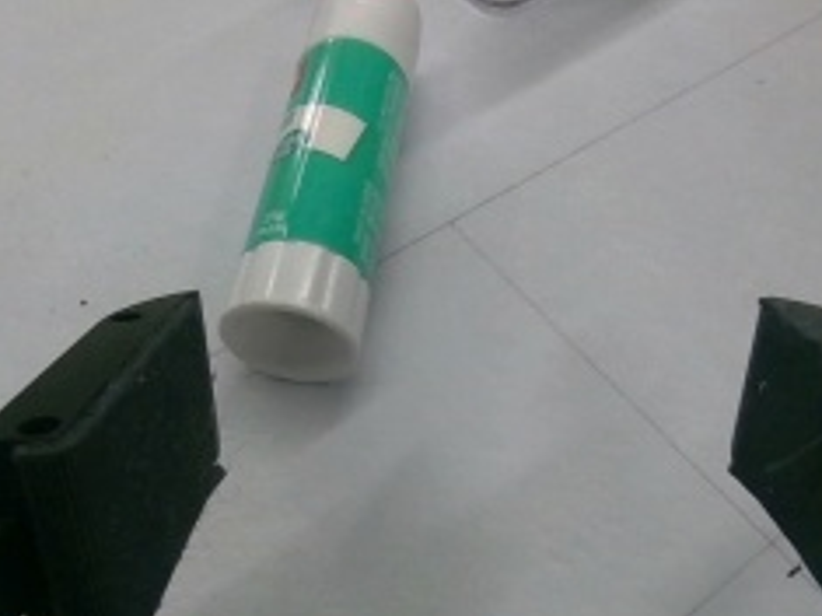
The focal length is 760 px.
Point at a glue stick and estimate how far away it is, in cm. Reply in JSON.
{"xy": [323, 183], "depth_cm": 14.0}
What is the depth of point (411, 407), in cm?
14.5
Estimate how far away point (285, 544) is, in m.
0.13
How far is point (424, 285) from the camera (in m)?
0.16
